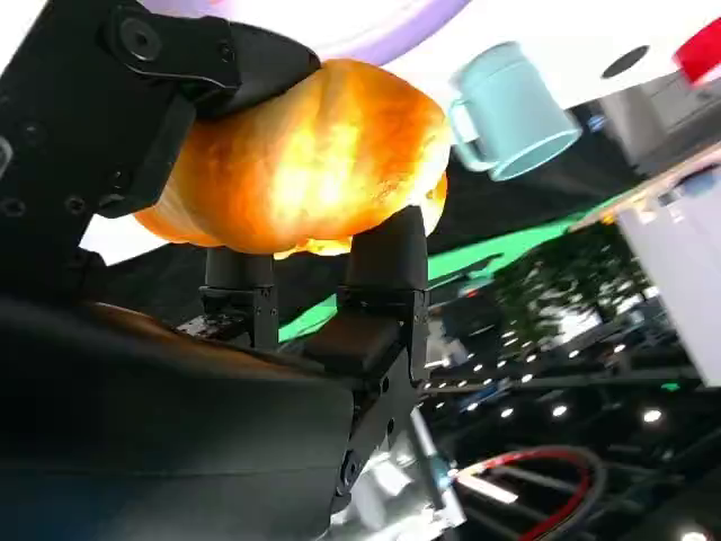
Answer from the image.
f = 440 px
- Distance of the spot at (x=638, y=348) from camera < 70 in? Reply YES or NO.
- NO.
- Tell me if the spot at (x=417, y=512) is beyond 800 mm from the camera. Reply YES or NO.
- YES.
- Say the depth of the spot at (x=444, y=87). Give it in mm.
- That's 396 mm.
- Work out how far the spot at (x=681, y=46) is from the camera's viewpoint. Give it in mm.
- Approximately 546 mm.
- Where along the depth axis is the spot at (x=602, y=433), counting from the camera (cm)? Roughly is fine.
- 363 cm from the camera.
